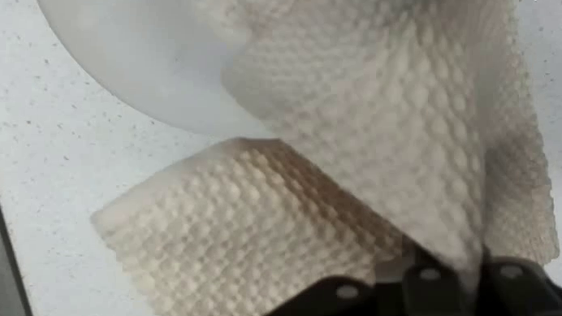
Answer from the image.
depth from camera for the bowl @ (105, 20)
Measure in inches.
Close to 13.5 inches.
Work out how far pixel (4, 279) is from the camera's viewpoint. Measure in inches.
Somewhere near 21.4 inches.
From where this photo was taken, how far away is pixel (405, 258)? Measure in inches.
Depth: 5.7 inches.
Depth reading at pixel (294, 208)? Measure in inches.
I'd say 6.3 inches.
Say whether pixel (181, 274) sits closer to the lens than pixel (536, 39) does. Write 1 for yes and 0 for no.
1
